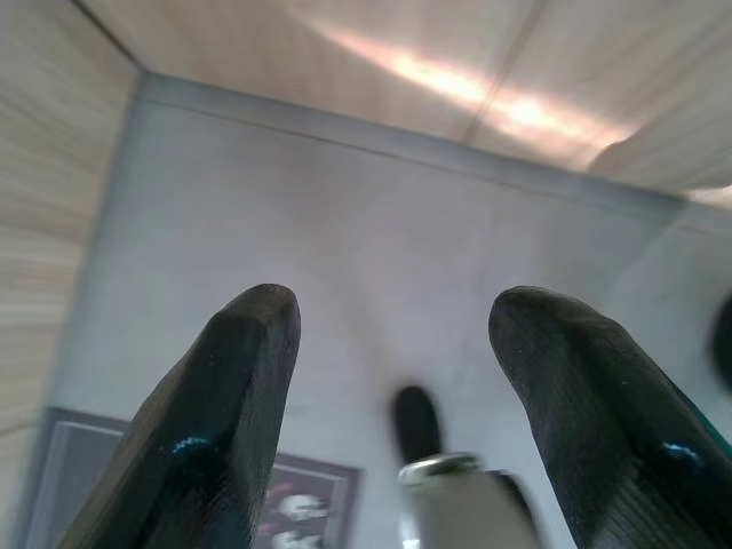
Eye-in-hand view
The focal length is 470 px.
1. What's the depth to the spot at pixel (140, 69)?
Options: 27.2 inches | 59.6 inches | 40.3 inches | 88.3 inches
27.2 inches
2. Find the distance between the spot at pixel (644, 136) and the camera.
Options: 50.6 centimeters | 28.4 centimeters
50.6 centimeters
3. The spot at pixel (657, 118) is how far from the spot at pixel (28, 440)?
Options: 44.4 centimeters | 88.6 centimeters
88.6 centimeters
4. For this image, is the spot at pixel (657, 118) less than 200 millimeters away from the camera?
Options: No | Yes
No
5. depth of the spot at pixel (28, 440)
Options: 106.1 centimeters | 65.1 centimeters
65.1 centimeters
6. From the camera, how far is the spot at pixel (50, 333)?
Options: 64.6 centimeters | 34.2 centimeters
64.6 centimeters
